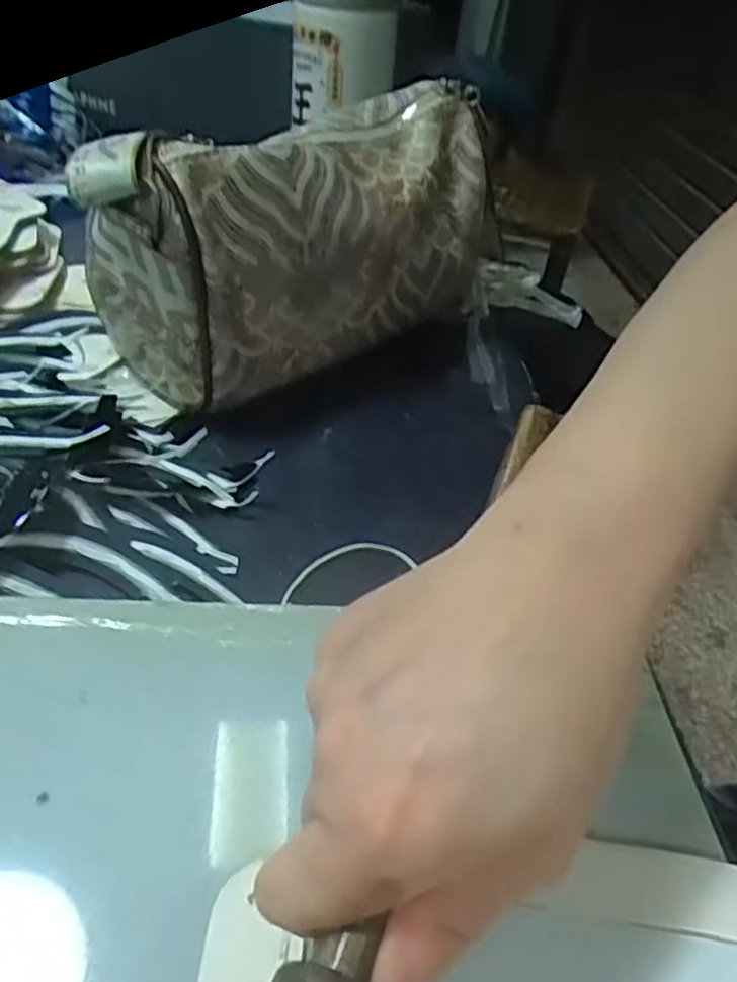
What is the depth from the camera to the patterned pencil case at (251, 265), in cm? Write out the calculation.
Edges: (85, 276), (488, 206)
Physical size across the line of sight: about 23.8 cm
Size in pixels = sqrt((488 - 85)^2 + (276 - 206)^2) = 409 px
Focal length: about 750 px
Depth = focal length * physical size / size in pixels = 750 * 23.8 / 409 = 43.6 cm
